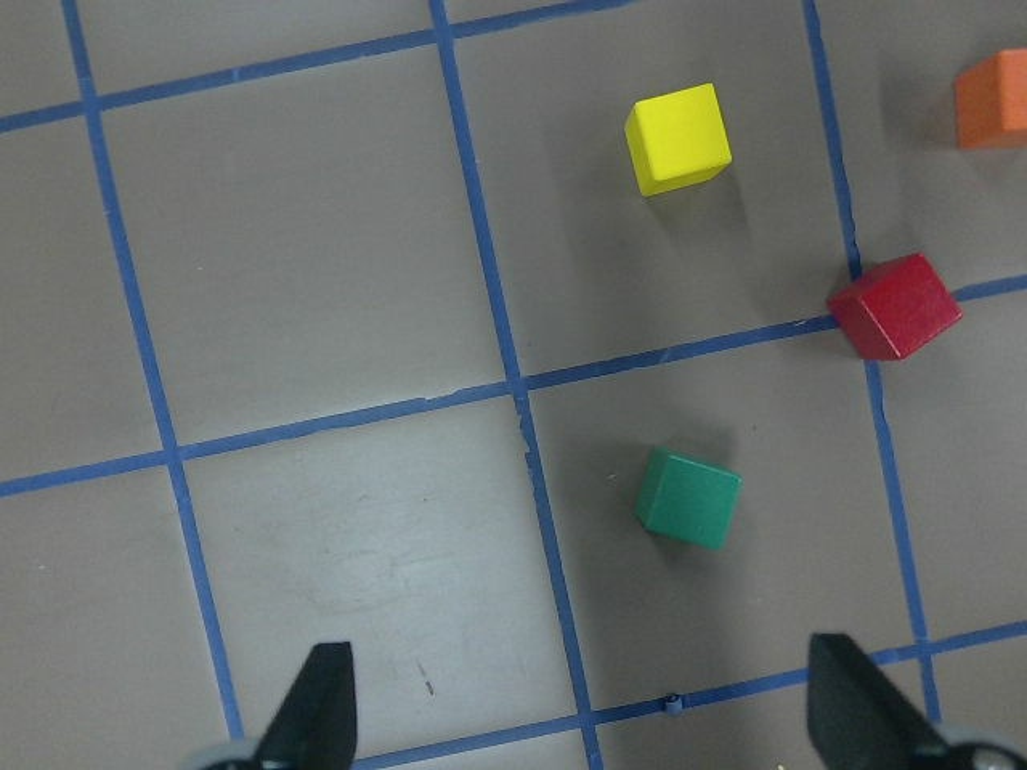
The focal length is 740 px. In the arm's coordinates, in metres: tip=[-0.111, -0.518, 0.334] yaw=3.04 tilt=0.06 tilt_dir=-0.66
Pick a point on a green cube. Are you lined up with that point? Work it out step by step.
Green cube: at (690, 496)
Spot straight below the gripper: (562, 435)
Gap right in the image ≈ 0.080 m
Gap up in the image ≈ -0.035 m
Image right, in the arm's axes = (cos(yaw), sin(yaw)) = (cos(3.04), sin(3.04)) = (-0.995, 0.101)
Image up, in the arm's axes = (-sin(yaw), cos(yaw)) = (-0.101, -0.995)
Move = gap right × image right + gap up × image up = 0.080 × (-0.995, 0.101) + (-0.035) × (-0.101, -0.995) = (-0.076, 0.043) m
Goal = tip + move = (-0.111, -0.518) + (-0.076, 0.043) = (-0.187, -0.475) m
Length of the move = √((-0.076)² + 0.043²) = 0.087 m
Lined up (within 0.02 m)? 0.087 ≥ 0.02, so no
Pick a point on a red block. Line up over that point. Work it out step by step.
Red block: at (901, 305)
Spot straight below the gripper: (562, 435)
Gap right in the image ≈ 0.204 m
Gap up in the image ≈ 0.082 m
Image right, in the arm's axes = (cos(yaw), sin(yaw)) = (cos(3.04), sin(3.04)) = (-0.995, 0.101)
Image up, in the arm's axes = (-sin(yaw), cos(yaw)) = (-0.101, -0.995)
Move = gap right × image right + gap up × image up = 0.204 × (-0.995, 0.101) + 0.082 × (-0.101, -0.995) = (-0.211, -0.061) m
Goal = tip + move = (-0.111, -0.518) + (-0.211, -0.061) = (-0.322, -0.579) m
Length of the move = √((-0.211)² + (-0.061)²) = 0.220 m
Lined up before moving (within 0.02 m)? 0.220 ≥ 0.02, so no
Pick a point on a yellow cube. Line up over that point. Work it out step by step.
Yellow cube: at (676, 132)
Spot straight below the gripper: (562, 435)
Gap right in the image ≈ 0.069 m
Gap up in the image ≈ 0.187 m
Image right, in the arm's axes = (cos(yaw), sin(yaw)) = (cos(3.04), sin(3.04)) = (-0.995, 0.101)
Image up, in the arm's axes = (-sin(yaw), cos(yaw)) = (-0.101, -0.995)
Move = gap right × image right + gap up × image up = 0.069 × (-0.995, 0.101) + 0.187 × (-0.101, -0.995) = (-0.088, -0.179) m
Goal = tip + move = (-0.111, -0.518) + (-0.088, -0.179) = (-0.199, -0.697) m
Length of the move = √((-0.088)² + (-0.179)²) = 0.199 m
Lined up before moving (within 0.02 m)? 0.199 ≥ 0.02, so no
